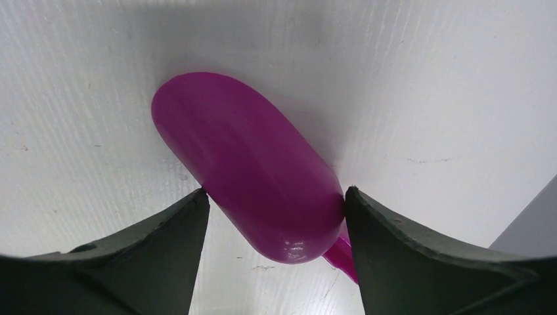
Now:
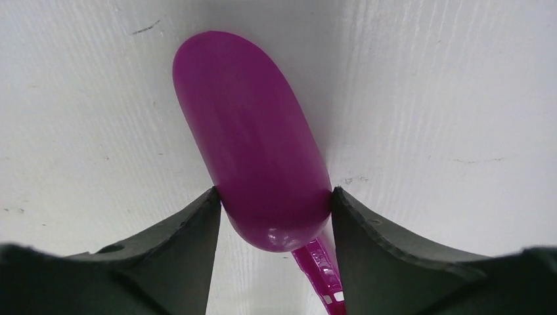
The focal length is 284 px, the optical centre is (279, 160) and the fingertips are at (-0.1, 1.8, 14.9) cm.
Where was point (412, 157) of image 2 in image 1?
[370, 156]
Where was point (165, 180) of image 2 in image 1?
[103, 175]
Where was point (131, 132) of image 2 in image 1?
[59, 119]
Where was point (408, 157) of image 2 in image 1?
[365, 155]
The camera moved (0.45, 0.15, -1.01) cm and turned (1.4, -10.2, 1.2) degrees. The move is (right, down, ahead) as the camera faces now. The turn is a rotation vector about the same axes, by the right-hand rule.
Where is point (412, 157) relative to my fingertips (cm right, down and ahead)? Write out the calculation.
Match in image 1: (370, 156)
Lens distortion: small
Without the rotation = (370, 156) rotated by (-1.4, 10.2, -1.2) degrees = (430, 160)
Parallax in x = 430 - 412 = 18 px
Pixels from centre = 430 - 279 = 151 px
Depth = (focal length × move right - pixels from centre × move ahead) / parallax = (284 × 0.45 - 151 × (-1.01)) / 18 = (127.8 - (-152.51)) / 18 = 280.31 / 18 = 15.6 cm
Right of the camera = (x - centre x) × depth / focal length = (412 - 279) × 15.6 / 284 = 7.3 cm
Down from the camera = (y - centre y) × depth / focal length = (157 - 160) × 15.6 / 284 = -0.2 cm
From the fingertips = (right, down, depth) - fingertips = (7.3, -0.2, 15.6) - (-0.1, 1.8, 14.9) = (7.4, -2.0, 0.7) cm
Between the fingers? no
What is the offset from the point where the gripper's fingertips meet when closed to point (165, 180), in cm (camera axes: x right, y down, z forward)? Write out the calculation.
Match in image 1: (103, 175)
Lens distortion: small
Without the rotation = (103, 175) rotated by (-1.4, 10.2, -1.2) degrees = (167, 183)
Parallax in y = 183 - 180 = 3 px, too small to triangulate
Depth ≈ 17.4 cm
Right of the camera = (x - centre x) × depth / focal length = (165 - 279) × 17.4 / 284 = -7.0 cm
Down from the camera = (y - centre y) × depth / focal length = (180 - 160) × 17.4 / 284 = 1.2 cm
From the fingertips = (right, down, depth) - fingertips = (-7.0, 1.2, 17.4) - (-0.1, 1.8, 14.9) = (-6.9, -0.6, 2.5) cm
Between the fingers? no
